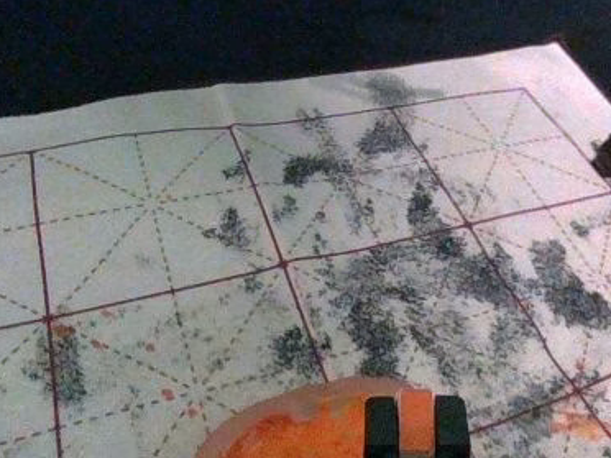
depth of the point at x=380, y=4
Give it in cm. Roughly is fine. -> Around 47 cm
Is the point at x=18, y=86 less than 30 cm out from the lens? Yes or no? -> No
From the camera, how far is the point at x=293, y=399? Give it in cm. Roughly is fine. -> Around 23 cm
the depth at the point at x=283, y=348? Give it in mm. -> Around 273 mm
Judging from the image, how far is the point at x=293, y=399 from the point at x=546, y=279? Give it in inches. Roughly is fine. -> Around 6 in
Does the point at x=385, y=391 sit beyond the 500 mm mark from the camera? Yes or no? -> No
